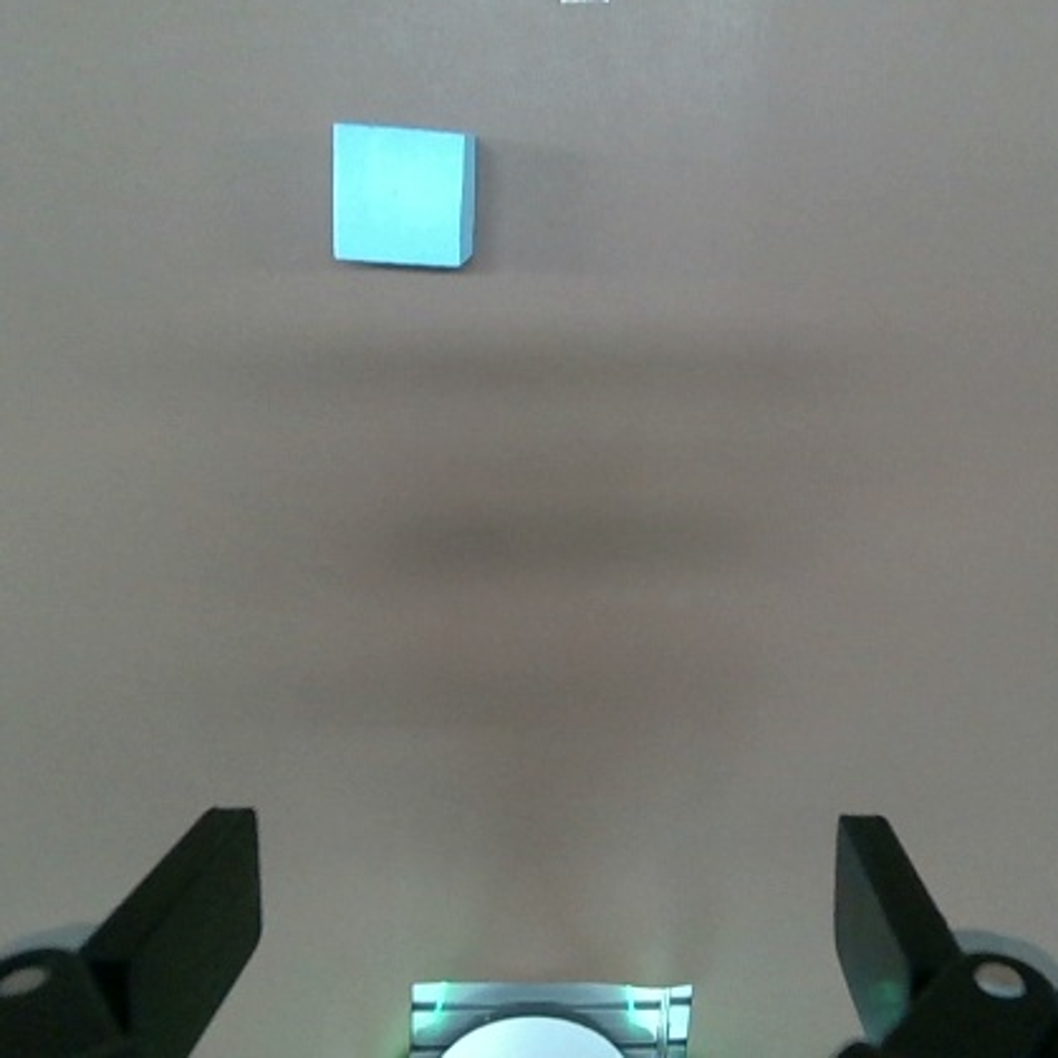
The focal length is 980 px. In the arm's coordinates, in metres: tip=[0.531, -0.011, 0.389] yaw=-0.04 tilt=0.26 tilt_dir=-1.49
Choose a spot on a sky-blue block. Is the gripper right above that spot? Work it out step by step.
Sky-blue block: at (400, 180)
Spot straight below the gripper: (569, 333)
Error right in the image ≈ -0.077 m
Error up in the image ≈ 0.086 m
Image right, in the arm's axes = (cos(yaw), sin(yaw)) = (cos(-0.04), sin(-0.04)) = (0.999, -0.040)
Image up, in the arm's axes = (-sin(yaw), cos(yaw)) = (0.040, 0.999)
Move = error right × image right + error up × image up = -0.077 × (0.999, -0.040) + 0.086 × (0.040, 0.999) = (-0.073, 0.089) m
Target = tip + move = (0.531, -0.011) + (-0.073, 0.089) = (0.458, 0.078) m
Length of the move = √((-0.073)² + 0.089²) = 0.115 m
Lined up (within 0.02 m)? 0.115 ≥ 0.02, so no
